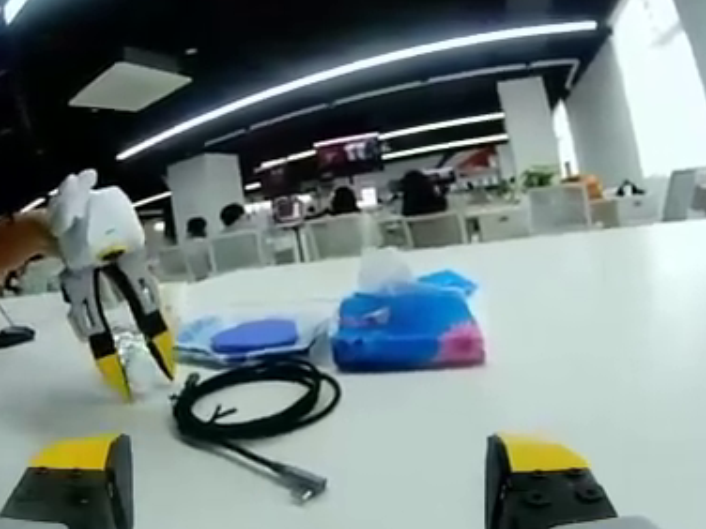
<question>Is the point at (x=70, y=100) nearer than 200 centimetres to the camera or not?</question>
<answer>No</answer>
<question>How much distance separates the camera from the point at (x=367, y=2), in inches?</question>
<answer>Looks like 120.9 inches.</answer>
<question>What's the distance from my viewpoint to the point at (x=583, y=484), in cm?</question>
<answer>Estimated at 7.2 centimetres.</answer>
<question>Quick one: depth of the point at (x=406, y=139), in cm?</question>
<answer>Roughly 517.5 centimetres from the viewpoint.</answer>
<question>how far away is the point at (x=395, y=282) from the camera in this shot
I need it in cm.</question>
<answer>Estimated at 37.1 centimetres.</answer>
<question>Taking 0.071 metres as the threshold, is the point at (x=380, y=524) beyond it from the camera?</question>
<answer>Yes</answer>
